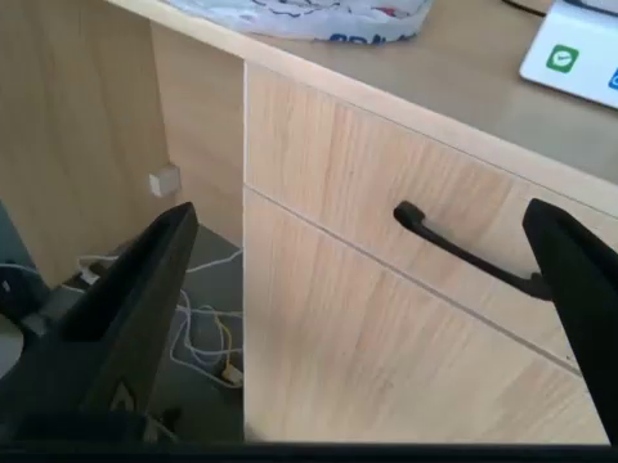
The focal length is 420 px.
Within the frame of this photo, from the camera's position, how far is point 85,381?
6.5 centimetres

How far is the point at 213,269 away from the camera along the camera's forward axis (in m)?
1.250

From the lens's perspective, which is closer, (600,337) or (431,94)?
(600,337)

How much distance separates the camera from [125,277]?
0.294 feet

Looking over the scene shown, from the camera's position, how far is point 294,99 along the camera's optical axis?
274 mm

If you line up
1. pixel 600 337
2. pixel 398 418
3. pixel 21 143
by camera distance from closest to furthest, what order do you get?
pixel 600 337 < pixel 398 418 < pixel 21 143

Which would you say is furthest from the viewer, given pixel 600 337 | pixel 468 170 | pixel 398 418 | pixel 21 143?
pixel 21 143

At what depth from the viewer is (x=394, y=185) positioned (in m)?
0.272

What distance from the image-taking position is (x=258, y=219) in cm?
39.1

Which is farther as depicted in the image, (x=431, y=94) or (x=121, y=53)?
(x=121, y=53)

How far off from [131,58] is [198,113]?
0.226m

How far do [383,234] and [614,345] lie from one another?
23.0 cm

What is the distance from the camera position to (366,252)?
0.333 metres

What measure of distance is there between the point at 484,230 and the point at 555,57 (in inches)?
4.90

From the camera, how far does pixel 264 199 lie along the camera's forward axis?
365mm

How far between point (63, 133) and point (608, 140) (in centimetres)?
115.1

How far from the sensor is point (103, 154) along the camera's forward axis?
3.884ft

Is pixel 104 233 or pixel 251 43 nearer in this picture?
pixel 251 43

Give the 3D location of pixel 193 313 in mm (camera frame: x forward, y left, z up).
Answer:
(1173, 314, -226)

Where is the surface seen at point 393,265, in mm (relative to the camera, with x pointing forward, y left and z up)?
(324, -66, -27)

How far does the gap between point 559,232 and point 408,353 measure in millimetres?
314

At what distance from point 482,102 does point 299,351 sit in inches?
14.27

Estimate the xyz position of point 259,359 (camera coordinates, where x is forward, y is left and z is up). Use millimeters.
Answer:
(584, 67, -177)
